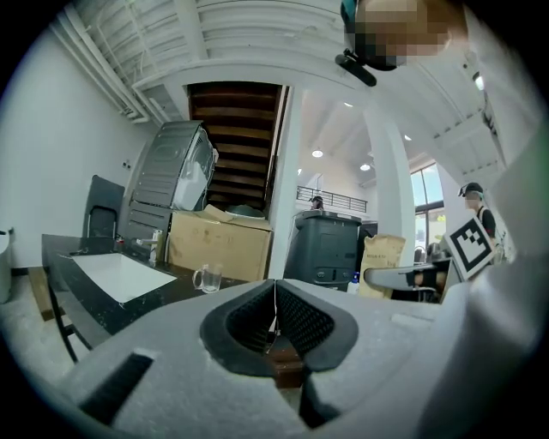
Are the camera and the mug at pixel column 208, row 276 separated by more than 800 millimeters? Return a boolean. false
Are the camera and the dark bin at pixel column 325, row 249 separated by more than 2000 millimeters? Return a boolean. false
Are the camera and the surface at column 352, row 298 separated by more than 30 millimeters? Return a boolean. true
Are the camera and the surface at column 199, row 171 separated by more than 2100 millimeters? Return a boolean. false
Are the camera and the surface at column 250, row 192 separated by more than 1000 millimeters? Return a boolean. true
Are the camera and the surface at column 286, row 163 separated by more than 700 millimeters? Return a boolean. true
